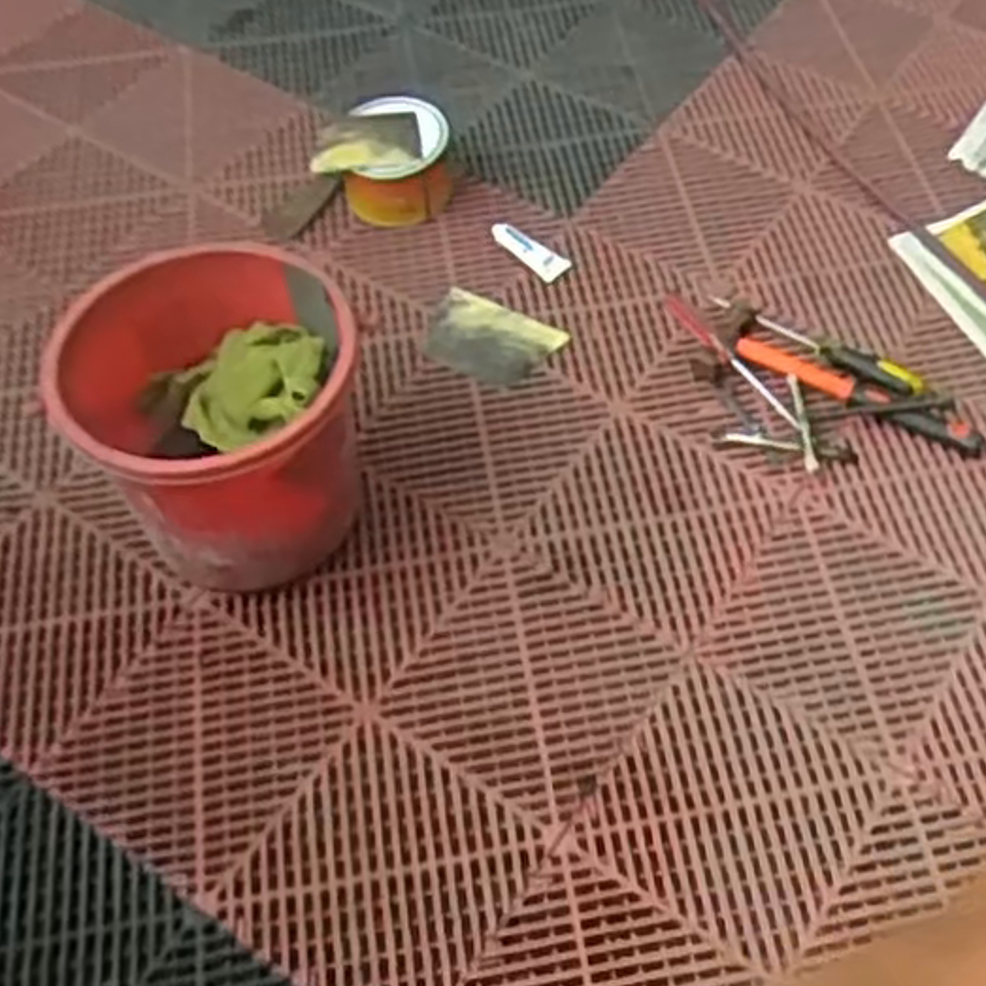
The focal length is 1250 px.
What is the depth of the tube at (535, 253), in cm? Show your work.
Edges: (490, 229), (565, 274)
Real size: about 9.9 cm
Apparent size = sqrt((565 - 490)^2 + (274 - 229)^2) = 87 px
Depth = focal length * real size / apparent size = 1250 * 9.9 / 87 = 142.2 cm
